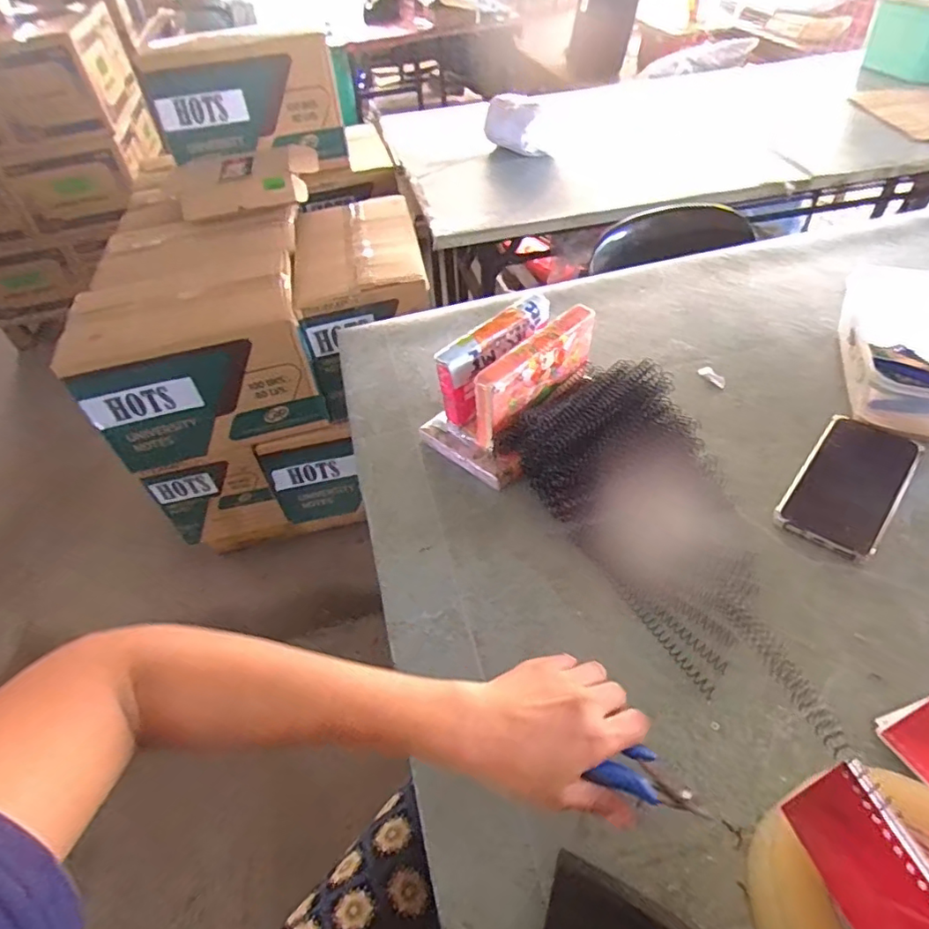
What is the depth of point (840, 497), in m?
0.534
